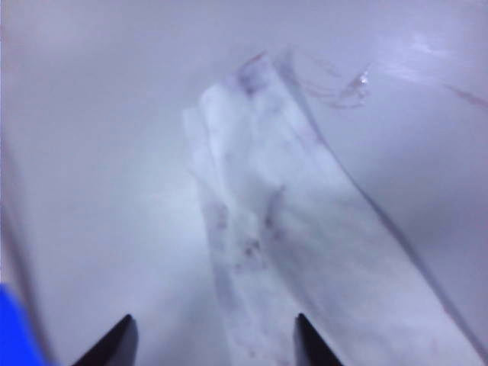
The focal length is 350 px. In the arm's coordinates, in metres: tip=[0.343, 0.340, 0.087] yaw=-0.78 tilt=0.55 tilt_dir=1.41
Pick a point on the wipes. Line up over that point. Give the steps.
Wipes: at (283, 229)
Spot straight below the gripper: (277, 251)
Offset right in the image ~ 0.002 m
Offset up in the image ~ 0.011 m
Image right, in the arm's axes = (cos(yaw), sin(yaw)) = (cos(-0.78), sin(-0.78)) = (0.711, -0.703)
Image up, in the arm's axes = (-sin(yaw), cos(yaw)) = (0.703, 0.711)
Move = offset right * image right + offset up * image up = 0.002 * (0.711, -0.703) + 0.011 * (0.703, 0.711) = (0.009, 0.006) m
Target = tip + move = (0.343, 0.340) + (0.009, 0.006) = (0.352, 0.346) m
Distance to move = sqrt(0.009**2 + 0.006**2) = 0.011 m
Lined up already (within 0.02 m)? 0.011 < 0.02, so yes
